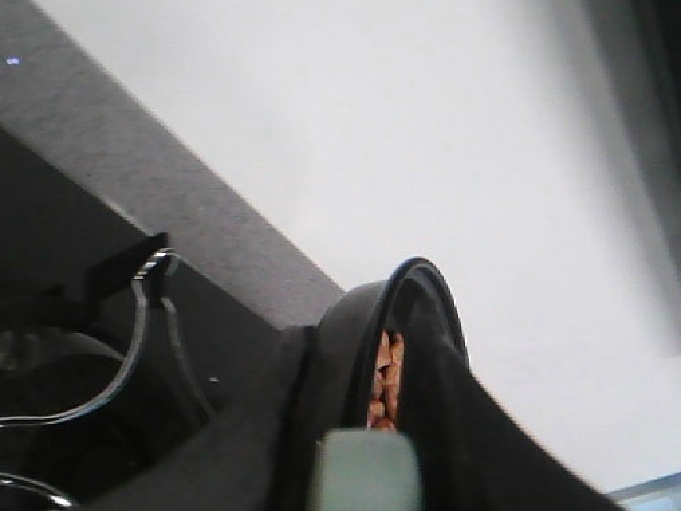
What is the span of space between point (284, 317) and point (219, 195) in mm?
106

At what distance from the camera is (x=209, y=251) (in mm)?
458

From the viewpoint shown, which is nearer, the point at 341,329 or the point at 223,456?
the point at 223,456

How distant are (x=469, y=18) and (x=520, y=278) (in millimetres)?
296

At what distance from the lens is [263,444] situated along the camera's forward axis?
0.080 m

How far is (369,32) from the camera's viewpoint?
1.347ft

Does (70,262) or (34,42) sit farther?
(34,42)

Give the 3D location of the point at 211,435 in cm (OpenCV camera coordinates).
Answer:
(-1.6, 2.2, 8.3)

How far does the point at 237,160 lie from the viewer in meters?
0.491

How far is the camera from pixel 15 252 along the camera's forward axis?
1.041ft

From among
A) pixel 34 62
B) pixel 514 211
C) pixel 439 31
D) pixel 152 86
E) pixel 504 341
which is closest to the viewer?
pixel 34 62

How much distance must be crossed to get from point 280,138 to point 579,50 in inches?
8.43

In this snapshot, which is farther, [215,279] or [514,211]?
[514,211]

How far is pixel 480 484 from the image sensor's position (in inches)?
2.81

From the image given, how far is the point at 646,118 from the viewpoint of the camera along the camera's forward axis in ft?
1.556

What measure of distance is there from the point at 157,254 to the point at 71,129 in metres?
0.130

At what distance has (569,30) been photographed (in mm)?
413

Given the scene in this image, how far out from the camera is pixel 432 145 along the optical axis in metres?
0.487

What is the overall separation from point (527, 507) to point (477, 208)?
49.3cm

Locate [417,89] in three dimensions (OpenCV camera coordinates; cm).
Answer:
(5.3, -11.4, 44.5)

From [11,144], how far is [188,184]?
138 mm

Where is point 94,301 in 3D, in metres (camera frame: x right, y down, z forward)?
(-0.116, 0.021, 0.319)

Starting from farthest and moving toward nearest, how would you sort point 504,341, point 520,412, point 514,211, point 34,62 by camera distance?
1. point 520,412
2. point 504,341
3. point 514,211
4. point 34,62
